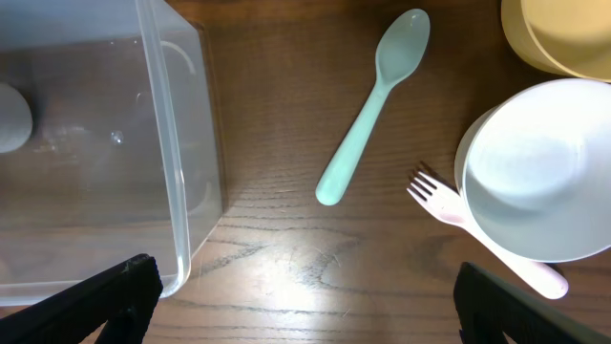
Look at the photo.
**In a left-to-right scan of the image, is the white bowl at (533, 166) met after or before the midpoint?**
After

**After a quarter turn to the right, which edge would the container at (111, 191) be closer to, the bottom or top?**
Top

